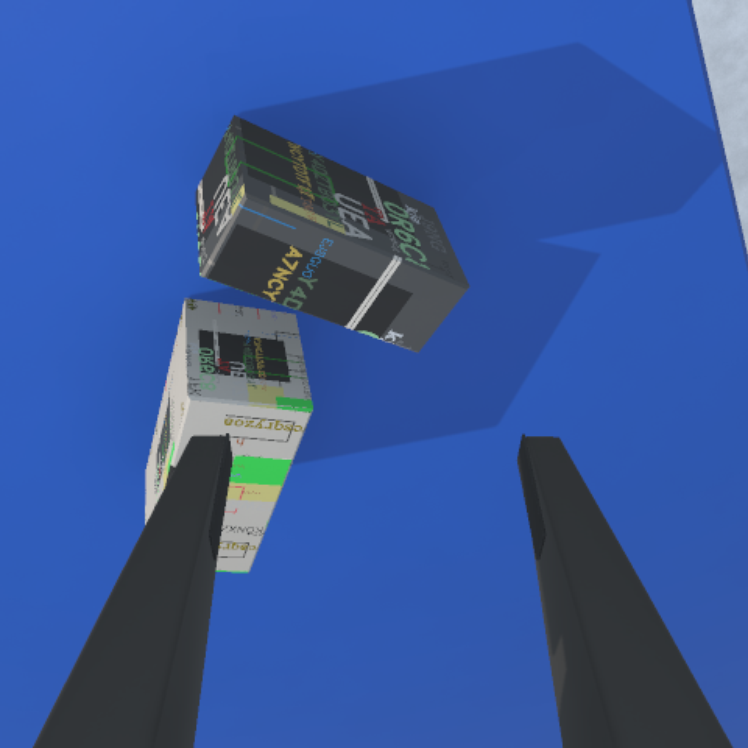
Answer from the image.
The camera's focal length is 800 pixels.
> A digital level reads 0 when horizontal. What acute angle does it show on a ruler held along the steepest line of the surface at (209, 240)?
~89°
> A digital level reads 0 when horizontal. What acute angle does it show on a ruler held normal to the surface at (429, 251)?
~0°
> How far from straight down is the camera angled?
~44°
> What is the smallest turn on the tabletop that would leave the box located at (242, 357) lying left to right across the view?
~71°
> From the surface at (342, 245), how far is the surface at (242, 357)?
~56 mm
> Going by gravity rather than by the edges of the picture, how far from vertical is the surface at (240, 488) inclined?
~90°
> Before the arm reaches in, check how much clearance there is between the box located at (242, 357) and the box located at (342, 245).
~27 mm
